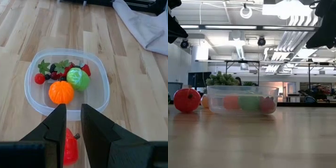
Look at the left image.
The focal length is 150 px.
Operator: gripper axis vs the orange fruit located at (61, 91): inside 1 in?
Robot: no
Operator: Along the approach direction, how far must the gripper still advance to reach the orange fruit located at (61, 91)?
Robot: 7.3 in
